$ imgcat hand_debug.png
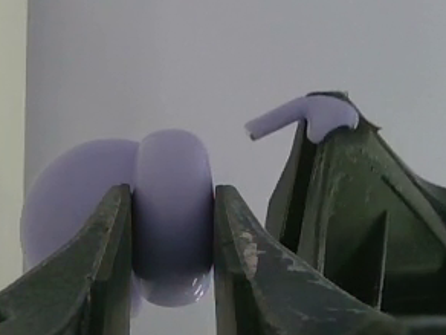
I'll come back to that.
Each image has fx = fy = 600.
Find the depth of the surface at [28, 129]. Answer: 76.9 cm
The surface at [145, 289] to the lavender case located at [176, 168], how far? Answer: 2.9 cm
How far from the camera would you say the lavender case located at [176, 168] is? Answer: 14.2 cm
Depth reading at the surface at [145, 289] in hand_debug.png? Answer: 14.3 cm
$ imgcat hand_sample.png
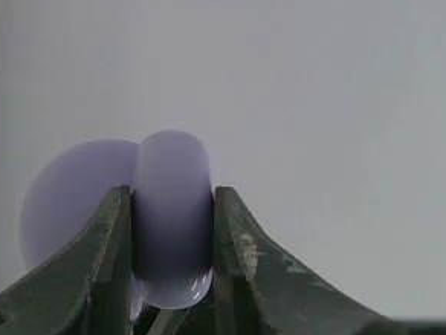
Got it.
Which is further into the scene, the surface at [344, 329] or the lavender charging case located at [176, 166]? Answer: The lavender charging case located at [176, 166]
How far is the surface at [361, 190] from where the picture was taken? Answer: 85.9 cm
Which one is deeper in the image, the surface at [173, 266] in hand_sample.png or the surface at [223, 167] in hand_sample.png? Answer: The surface at [223, 167] in hand_sample.png
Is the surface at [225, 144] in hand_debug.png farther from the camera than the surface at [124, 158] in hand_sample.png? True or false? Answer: True
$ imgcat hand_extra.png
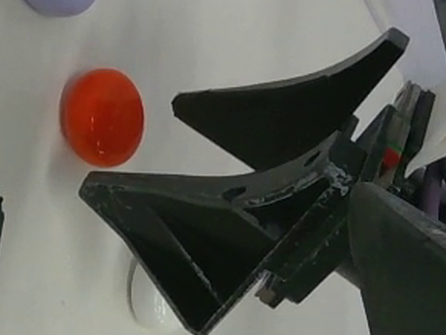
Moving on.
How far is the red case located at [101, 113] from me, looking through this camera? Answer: 28.4 cm
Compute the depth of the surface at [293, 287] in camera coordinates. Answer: 24.7 cm
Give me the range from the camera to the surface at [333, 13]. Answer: 65.1 cm
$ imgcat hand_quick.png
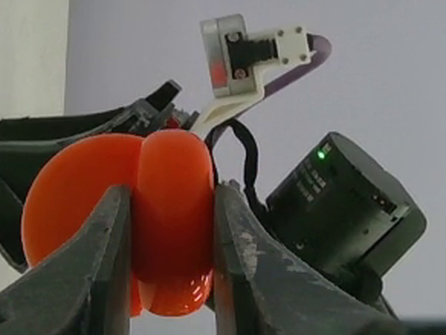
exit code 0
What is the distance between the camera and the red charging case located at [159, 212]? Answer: 13.9 cm
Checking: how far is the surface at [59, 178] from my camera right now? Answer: 15.3 cm
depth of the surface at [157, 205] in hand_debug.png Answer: 13.9 cm
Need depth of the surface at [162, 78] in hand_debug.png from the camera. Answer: 79.1 cm
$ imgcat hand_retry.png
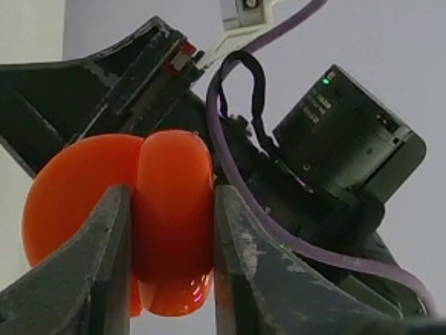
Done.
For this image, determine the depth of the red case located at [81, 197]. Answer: 15.4 cm
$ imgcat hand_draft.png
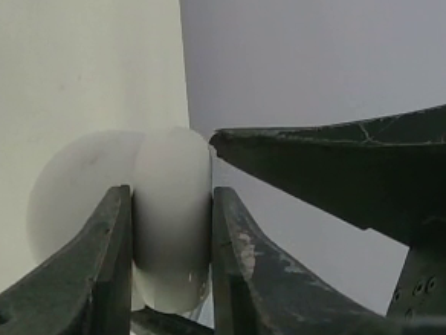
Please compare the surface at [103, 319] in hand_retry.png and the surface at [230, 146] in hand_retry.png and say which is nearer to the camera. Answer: The surface at [103, 319] in hand_retry.png
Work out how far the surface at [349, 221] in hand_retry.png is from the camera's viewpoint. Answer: 33.8 cm
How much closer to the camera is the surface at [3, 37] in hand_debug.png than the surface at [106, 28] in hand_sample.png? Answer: 18.8 cm
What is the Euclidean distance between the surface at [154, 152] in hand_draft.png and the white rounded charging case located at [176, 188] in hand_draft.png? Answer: 1.2 cm
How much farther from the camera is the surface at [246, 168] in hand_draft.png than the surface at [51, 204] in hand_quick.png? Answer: 6.0 cm
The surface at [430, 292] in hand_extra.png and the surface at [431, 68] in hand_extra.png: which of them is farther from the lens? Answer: The surface at [431, 68] in hand_extra.png
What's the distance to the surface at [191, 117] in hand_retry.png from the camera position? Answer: 32.1 cm
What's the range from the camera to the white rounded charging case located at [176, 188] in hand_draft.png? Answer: 13.8 cm
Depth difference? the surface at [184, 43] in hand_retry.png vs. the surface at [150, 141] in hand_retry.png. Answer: 15.3 cm
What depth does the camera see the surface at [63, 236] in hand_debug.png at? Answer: 15.1 cm
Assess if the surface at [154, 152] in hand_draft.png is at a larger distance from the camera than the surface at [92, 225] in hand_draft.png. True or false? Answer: True
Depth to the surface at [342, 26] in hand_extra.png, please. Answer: 67.8 cm
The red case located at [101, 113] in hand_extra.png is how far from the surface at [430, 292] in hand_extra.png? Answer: 20.7 cm
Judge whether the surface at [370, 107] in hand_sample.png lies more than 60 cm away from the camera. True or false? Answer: True
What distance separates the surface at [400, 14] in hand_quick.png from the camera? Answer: 93.1 cm
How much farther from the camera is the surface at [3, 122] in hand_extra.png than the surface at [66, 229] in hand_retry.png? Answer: 9.6 cm
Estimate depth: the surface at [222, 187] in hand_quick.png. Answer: 14.3 cm
